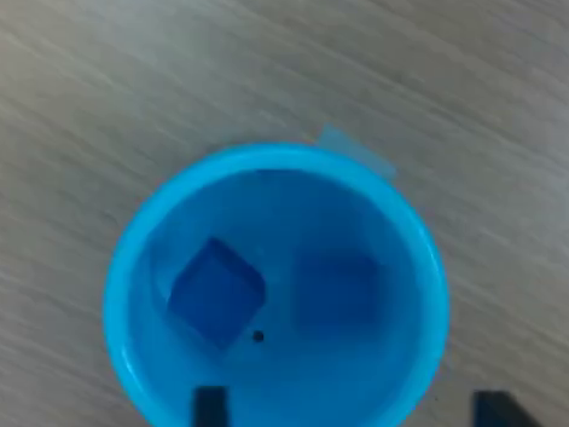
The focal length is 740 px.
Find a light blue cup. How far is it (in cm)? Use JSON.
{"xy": [277, 276], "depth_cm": 28.5}
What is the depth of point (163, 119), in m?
0.28
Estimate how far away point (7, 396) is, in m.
0.30
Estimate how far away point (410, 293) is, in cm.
22.4
